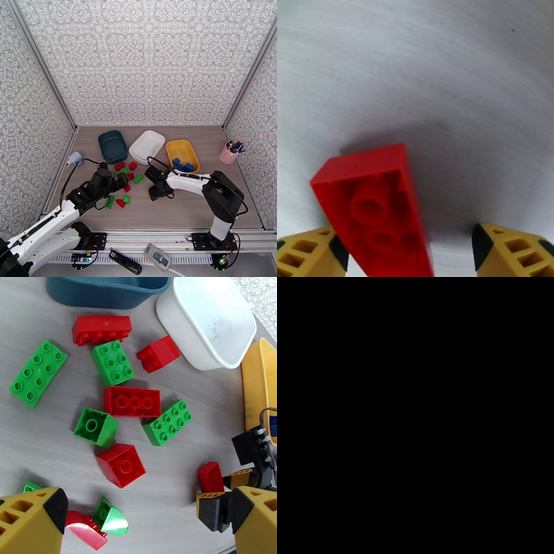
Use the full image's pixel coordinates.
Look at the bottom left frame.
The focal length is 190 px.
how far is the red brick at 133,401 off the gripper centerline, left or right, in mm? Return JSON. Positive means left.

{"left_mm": 11}

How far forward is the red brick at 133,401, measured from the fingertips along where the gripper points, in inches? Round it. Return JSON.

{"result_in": 6}

